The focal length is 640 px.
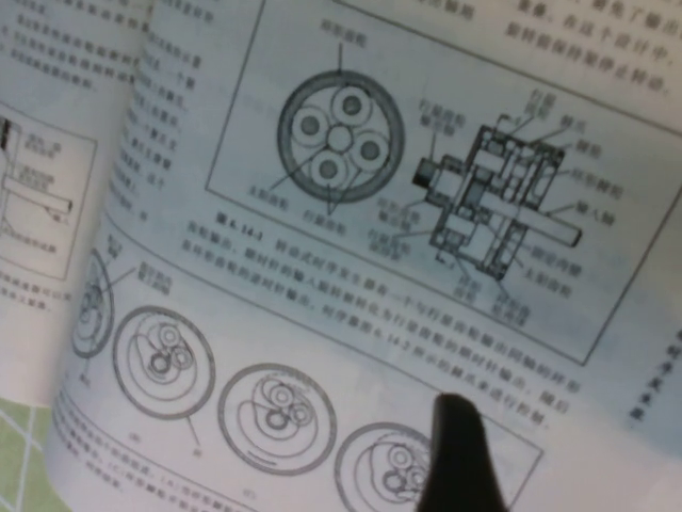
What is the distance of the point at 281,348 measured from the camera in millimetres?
166

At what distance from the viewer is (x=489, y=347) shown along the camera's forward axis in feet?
0.497

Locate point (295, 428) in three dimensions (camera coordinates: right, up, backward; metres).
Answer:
(-0.010, -0.043, -0.170)

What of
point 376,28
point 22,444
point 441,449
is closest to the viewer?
point 441,449

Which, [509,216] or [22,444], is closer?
[509,216]

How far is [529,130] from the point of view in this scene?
136 millimetres

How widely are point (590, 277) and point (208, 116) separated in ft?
0.315

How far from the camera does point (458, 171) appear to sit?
145 mm

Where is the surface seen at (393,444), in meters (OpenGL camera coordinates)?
(0.015, -0.045, -0.163)

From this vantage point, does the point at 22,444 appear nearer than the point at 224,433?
No

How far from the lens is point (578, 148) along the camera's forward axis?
5.20 inches

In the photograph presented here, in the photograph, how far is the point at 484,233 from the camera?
147 mm

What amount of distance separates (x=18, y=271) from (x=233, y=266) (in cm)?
8.0

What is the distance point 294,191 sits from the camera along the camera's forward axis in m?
0.154

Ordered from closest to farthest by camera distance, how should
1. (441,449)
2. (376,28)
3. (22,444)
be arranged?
(441,449) < (376,28) < (22,444)

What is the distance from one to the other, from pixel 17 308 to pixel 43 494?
0.293 feet

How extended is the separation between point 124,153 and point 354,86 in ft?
0.232

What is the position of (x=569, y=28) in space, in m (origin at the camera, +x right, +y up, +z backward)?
(0.047, 0.047, -0.129)

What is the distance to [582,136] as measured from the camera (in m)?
0.131

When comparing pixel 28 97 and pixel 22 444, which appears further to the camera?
pixel 22 444

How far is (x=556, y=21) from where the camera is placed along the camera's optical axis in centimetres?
12.9

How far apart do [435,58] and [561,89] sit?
0.088ft

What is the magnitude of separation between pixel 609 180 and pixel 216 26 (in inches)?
3.72
